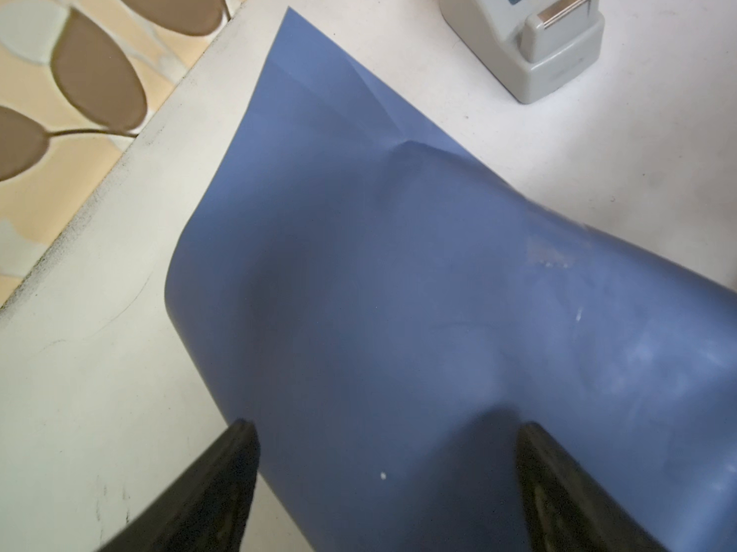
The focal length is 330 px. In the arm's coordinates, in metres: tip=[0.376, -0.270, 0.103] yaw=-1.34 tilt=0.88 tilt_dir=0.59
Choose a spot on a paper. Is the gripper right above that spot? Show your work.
Paper: at (407, 285)
Spot straight below the gripper: (399, 439)
Gap right in the image ≈ 0.005 m
Gap up in the image ≈ 0.046 m
Image right, in the arm's axes = (cos(yaw), sin(yaw)) = (cos(-1.34), sin(-1.34)) = (0.229, -0.973)
Image up, in the arm's axes = (-sin(yaw), cos(yaw)) = (0.973, 0.229)
Move = gap right * image right + gap up * image up = 0.005 * (0.229, -0.973) + 0.046 * (0.973, 0.229) = (0.046, 0.006) m
New position = tip + move = (0.376, -0.270) + (0.046, 0.006) = (0.422, -0.264) m
Distance to move = sqrt(0.046^2 + 0.006^2) = 0.046 m
Lined up (within 0.02 m)? 0.046 >= 0.02, so no
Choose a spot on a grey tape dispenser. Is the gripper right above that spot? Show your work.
Grey tape dispenser: at (526, 21)
Spot straight below the gripper: (399, 439)
Gap right in the image ≈ 0.061 m
Gap up in the image ≈ 0.180 m
Image right, in the arm's axes = (cos(yaw), sin(yaw)) = (cos(-1.34), sin(-1.34)) = (0.229, -0.973)
Image up, in the arm's axes = (-sin(yaw), cos(yaw)) = (0.973, 0.229)
Move = gap right * image right + gap up * image up = 0.061 * (0.229, -0.973) + 0.180 * (0.973, 0.229) = (0.189, -0.018) m
New position = tip + move = (0.376, -0.270) + (0.189, -0.018) = (0.565, -0.288) m
Distance to move = sqrt(0.189^2 + (-0.018)^2) = 0.190 m
Lined up (within 0.02 m)? 0.190 >= 0.02, so no
